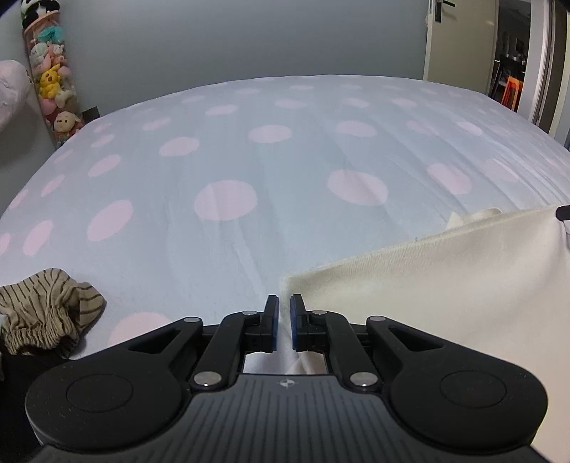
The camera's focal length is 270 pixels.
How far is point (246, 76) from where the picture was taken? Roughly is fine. Estimated at 52 inches.
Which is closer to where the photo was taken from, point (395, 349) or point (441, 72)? Point (395, 349), by the look of it.
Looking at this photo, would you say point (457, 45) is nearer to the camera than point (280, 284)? No.
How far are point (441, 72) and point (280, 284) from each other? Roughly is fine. About 77 inches, straight-line.
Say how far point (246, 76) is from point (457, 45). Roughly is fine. The distance is about 58 inches.
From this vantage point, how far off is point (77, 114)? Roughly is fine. 47 inches.
